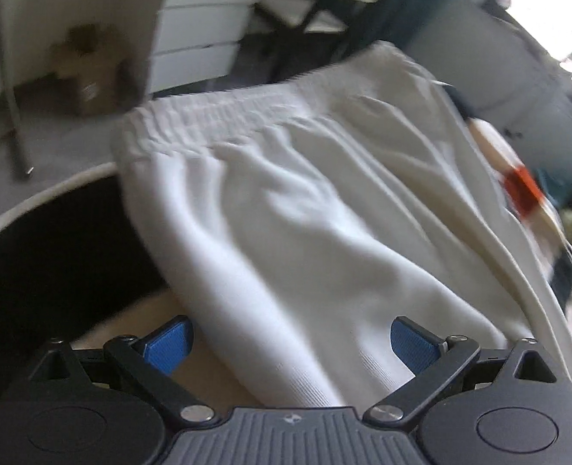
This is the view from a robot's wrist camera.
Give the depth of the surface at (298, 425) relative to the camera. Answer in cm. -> 6
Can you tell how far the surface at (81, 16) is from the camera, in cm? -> 93
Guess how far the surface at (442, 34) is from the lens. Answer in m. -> 1.42
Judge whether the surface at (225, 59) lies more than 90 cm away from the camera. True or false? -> true
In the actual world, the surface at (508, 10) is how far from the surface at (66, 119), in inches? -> 87
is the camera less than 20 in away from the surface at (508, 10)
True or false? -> false
